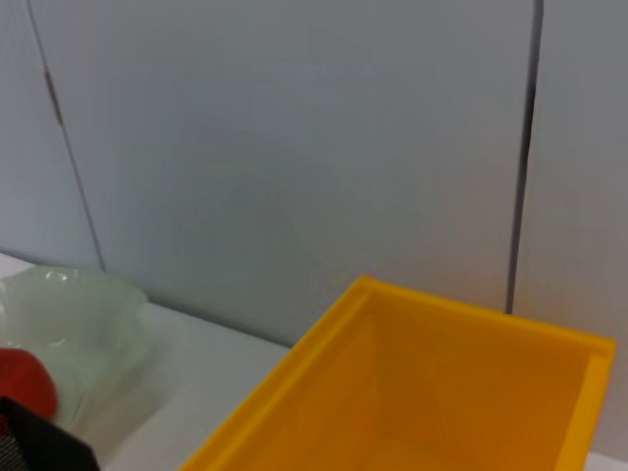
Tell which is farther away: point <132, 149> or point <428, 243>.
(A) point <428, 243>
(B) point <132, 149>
B
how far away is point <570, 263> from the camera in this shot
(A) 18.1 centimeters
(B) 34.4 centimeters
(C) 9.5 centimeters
B
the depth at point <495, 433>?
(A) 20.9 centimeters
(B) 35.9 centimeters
B
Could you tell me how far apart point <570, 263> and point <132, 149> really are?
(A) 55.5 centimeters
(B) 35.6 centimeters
B
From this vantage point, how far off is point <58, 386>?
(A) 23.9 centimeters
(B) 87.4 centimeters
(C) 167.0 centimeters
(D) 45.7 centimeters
D
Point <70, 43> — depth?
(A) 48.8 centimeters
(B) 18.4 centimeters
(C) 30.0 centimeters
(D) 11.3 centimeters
A
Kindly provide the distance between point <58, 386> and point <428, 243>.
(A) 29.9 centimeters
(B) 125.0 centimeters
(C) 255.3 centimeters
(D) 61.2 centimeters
A
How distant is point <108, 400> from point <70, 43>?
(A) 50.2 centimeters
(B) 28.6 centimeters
B
